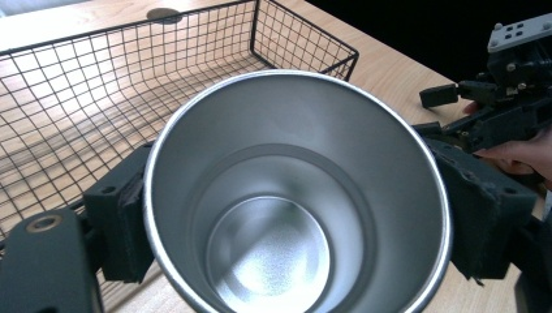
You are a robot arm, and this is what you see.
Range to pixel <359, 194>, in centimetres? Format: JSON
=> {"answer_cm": 10.2}
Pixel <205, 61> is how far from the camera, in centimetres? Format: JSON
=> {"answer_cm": 35.1}
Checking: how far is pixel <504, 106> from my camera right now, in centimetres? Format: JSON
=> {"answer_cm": 25.7}
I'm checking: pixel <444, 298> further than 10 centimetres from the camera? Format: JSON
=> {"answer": true}
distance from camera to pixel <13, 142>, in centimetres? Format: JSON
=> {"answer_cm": 23.9}
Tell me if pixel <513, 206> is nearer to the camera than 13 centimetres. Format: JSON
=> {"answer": true}
